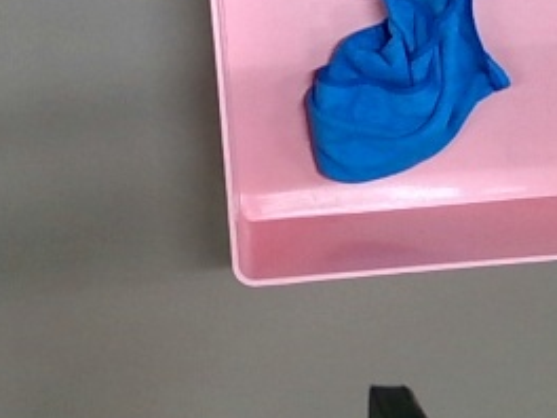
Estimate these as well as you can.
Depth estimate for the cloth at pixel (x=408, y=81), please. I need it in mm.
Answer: about 583 mm
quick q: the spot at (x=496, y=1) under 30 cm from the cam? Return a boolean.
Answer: false
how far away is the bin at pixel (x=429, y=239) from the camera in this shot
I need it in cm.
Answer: about 59.0 cm
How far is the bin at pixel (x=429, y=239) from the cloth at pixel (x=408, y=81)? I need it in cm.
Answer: about 11.1 cm
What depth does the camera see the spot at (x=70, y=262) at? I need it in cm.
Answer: about 62.8 cm
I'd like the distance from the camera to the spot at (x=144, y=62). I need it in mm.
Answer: about 585 mm
